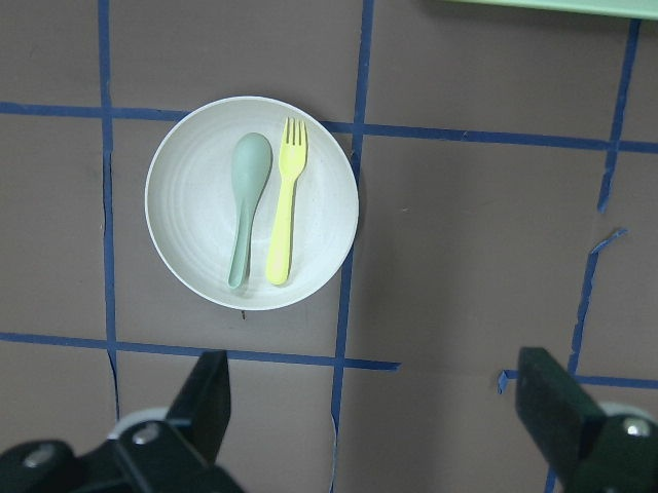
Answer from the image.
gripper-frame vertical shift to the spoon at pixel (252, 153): up by 6.2 cm
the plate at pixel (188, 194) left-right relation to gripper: left
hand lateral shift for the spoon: left by 9.7 cm
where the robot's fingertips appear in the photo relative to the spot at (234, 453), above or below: above
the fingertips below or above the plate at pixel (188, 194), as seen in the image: below
